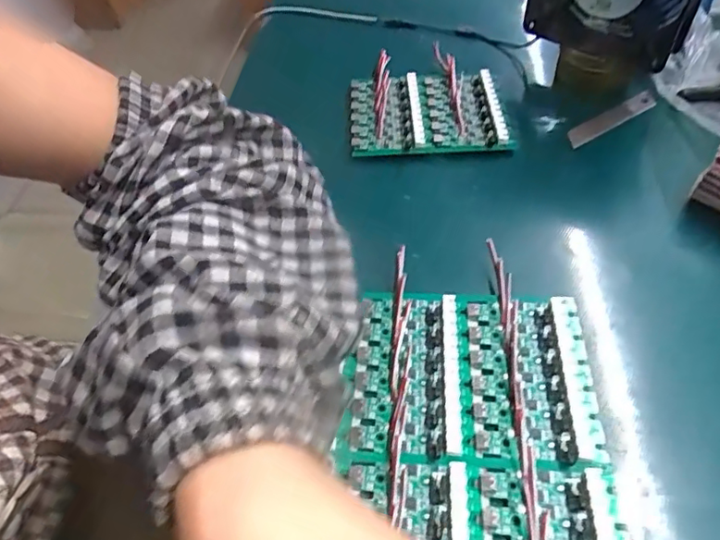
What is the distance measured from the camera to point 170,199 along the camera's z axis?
0.25 meters

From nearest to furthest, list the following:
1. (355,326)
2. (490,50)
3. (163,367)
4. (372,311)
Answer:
(163,367) → (355,326) → (372,311) → (490,50)

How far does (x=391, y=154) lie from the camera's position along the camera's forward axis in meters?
0.42

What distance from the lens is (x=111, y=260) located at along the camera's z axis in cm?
25.6

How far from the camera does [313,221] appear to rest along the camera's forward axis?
265 mm

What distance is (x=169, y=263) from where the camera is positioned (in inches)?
8.61

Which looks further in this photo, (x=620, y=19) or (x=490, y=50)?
(x=490, y=50)

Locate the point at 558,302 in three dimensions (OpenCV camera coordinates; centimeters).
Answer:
(11.5, 1.9, 32.2)

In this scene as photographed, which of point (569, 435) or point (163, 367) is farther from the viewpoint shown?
point (569, 435)

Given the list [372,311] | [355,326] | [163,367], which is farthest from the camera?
[372,311]

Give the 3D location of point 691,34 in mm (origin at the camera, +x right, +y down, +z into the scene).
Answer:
(241, -171, 406)

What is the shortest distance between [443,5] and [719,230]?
42.6cm

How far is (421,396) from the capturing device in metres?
0.30

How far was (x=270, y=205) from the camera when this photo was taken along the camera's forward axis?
263mm

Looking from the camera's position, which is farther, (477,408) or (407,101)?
(407,101)

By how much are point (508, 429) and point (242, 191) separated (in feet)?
0.58

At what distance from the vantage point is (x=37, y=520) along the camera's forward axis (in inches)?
11.25

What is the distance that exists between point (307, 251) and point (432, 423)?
11.0cm

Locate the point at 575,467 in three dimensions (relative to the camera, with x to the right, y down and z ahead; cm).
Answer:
(10.3, 9.4, 26.6)

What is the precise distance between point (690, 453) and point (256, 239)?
0.770 feet

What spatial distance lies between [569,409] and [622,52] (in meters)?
0.29

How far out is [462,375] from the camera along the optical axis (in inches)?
11.89

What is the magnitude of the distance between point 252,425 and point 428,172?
0.29 meters
